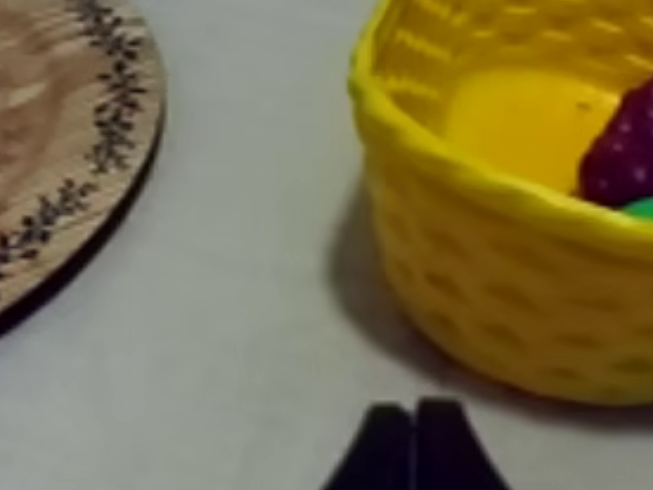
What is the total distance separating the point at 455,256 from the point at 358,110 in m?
0.054

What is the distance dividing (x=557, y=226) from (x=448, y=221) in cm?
3.7

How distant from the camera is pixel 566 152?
1.376ft

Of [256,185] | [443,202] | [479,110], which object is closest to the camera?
[443,202]

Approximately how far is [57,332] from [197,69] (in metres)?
0.167

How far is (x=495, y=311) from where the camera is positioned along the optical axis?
0.291 metres

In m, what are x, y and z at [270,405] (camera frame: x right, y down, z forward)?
(-0.020, 0.056, 0.319)

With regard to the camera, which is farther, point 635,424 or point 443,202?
point 635,424

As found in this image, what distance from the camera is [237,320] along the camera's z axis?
1.127 feet

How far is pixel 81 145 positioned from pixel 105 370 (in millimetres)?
111

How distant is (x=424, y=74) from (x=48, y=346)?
188 millimetres

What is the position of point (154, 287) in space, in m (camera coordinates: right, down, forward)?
(-0.066, 0.016, 0.351)

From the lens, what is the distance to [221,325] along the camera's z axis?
0.342m

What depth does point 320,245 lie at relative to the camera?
14.68 inches

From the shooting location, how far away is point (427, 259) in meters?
0.293

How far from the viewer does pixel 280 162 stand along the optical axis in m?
0.404

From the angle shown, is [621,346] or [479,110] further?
[479,110]

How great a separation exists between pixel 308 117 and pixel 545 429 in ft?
0.614

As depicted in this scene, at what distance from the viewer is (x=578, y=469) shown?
30.8cm

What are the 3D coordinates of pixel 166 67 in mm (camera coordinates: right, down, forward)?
(-80, -87, 446)

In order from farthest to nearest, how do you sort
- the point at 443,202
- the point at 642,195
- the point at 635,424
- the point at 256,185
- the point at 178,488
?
the point at 256,185 → the point at 642,195 → the point at 635,424 → the point at 178,488 → the point at 443,202

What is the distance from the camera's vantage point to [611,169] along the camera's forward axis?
1.178 ft

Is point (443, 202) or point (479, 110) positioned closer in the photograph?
point (443, 202)
